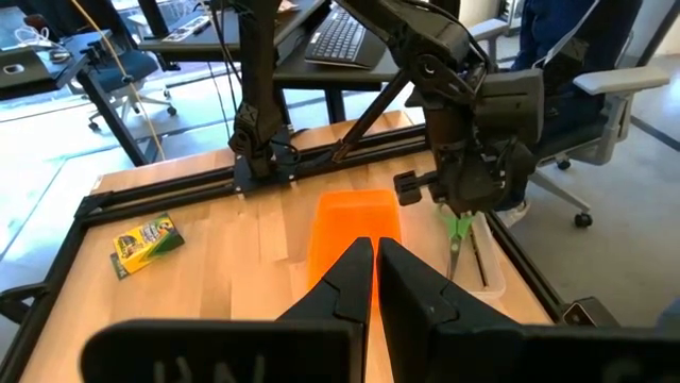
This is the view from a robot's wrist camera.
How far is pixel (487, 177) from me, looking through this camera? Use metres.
The camera is 0.41 metres from pixel (487, 177).
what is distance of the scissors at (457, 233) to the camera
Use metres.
0.55 metres.
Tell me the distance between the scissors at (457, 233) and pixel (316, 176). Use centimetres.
I'd say 31 centimetres.
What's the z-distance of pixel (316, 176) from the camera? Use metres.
0.71 metres or so.
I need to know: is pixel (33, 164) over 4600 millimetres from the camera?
no
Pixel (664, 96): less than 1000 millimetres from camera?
no
